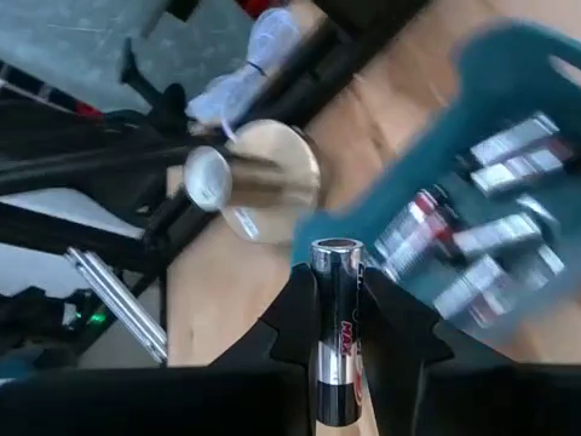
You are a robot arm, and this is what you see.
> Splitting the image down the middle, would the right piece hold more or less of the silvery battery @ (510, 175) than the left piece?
more
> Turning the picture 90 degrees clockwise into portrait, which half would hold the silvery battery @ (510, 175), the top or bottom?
bottom
